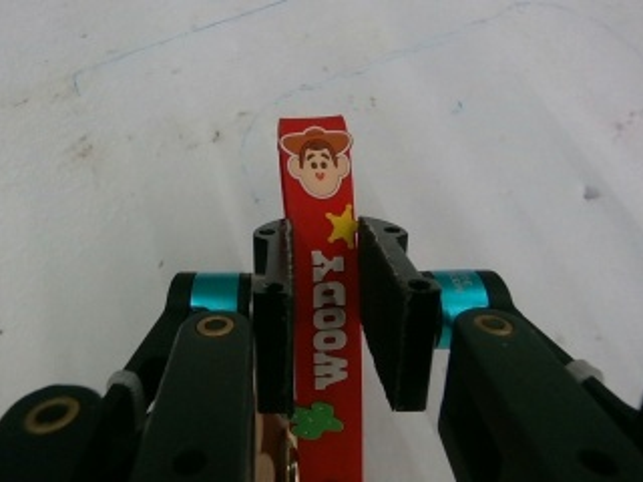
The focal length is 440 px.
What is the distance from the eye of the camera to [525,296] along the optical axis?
15.1cm

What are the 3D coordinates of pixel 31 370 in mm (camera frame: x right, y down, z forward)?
(-95, 42, 134)

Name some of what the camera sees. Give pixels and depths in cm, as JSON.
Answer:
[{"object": "red strap", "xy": [318, 250], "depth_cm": 9.7}, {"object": "white mat", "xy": [59, 151], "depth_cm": 16.7}]

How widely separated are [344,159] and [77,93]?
0.479ft

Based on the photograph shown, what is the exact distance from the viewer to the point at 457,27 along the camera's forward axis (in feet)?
0.658

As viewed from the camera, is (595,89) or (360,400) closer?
(360,400)

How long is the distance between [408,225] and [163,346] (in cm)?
10.8

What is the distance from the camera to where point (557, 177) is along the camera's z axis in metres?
0.170

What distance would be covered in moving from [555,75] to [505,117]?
0.033 metres

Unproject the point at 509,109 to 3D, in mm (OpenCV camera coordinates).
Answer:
(75, -53, 182)

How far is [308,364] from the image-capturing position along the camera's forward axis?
0.097 meters

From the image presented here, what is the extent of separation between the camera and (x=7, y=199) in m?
0.158

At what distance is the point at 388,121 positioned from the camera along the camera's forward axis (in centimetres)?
17.8

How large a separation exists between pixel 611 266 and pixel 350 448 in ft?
0.378

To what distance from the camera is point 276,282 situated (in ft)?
0.251

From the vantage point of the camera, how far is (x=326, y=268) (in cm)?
9.7

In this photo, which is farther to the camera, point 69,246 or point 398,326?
point 69,246

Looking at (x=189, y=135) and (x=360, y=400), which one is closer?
(x=360, y=400)
